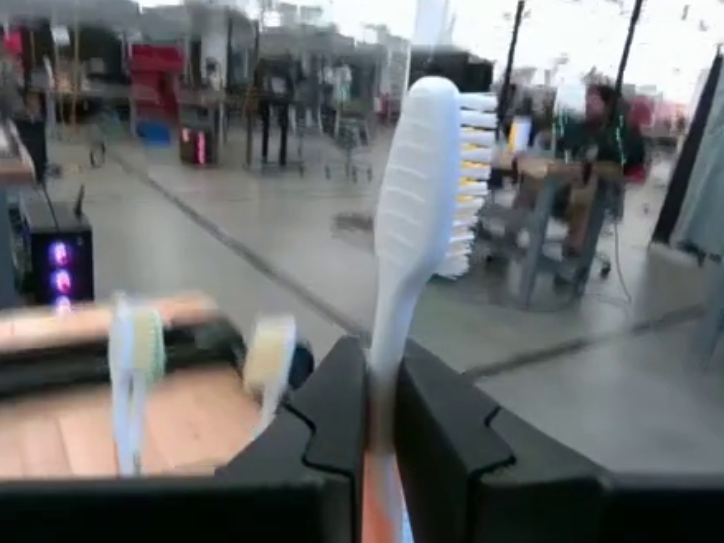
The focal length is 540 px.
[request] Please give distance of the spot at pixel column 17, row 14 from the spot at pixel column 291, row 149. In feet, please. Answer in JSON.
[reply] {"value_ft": 9.8}
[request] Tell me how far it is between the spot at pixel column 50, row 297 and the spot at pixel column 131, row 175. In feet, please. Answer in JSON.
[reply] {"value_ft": 11.2}
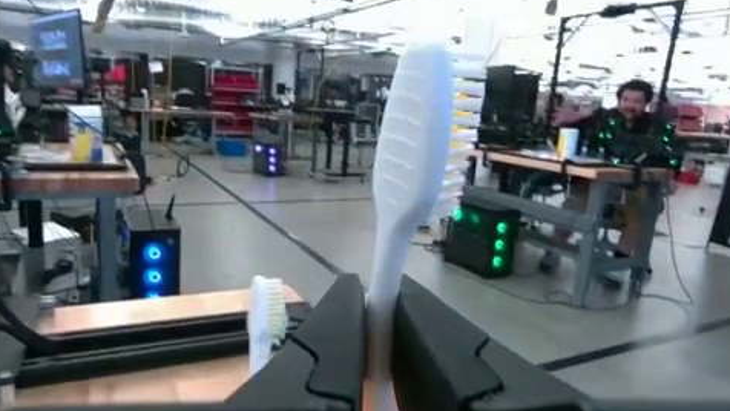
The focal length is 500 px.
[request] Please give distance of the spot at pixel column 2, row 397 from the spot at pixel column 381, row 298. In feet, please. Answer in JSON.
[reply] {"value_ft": 1.6}
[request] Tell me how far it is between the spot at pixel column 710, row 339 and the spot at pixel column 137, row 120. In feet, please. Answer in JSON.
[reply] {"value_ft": 18.9}
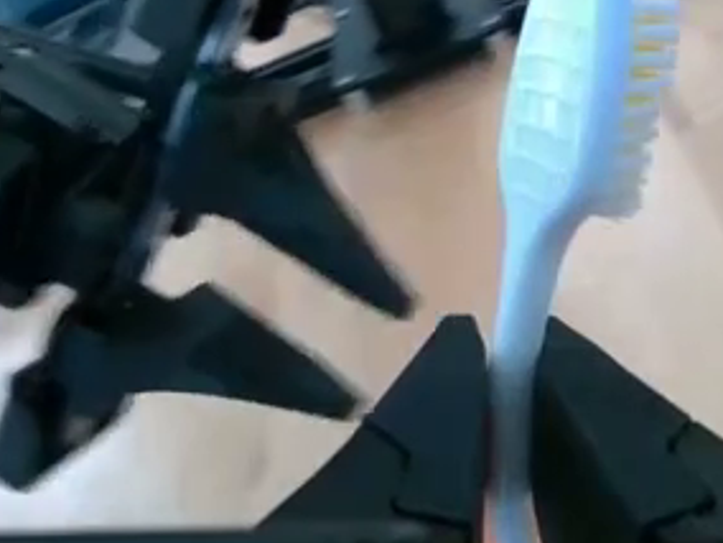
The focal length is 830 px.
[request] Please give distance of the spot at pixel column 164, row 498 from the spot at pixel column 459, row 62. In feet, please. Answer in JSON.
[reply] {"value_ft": 1.1}
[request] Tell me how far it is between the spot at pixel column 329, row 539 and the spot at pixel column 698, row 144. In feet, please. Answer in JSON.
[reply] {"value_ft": 1.4}
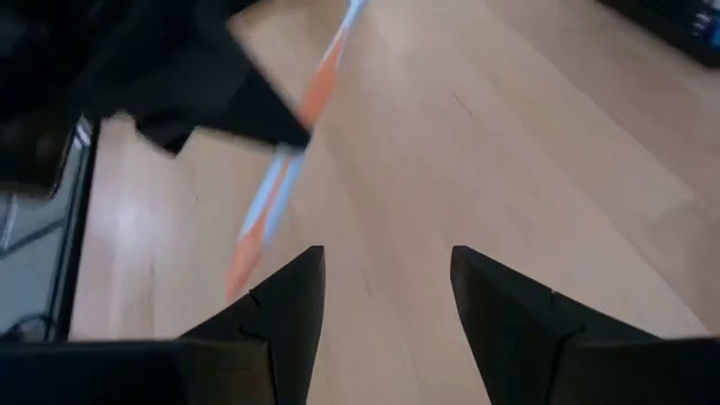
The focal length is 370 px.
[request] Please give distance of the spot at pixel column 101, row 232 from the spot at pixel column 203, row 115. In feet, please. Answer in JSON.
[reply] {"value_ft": 1.0}
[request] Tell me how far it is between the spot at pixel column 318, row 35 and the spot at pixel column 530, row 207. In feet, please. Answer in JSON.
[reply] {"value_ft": 1.0}
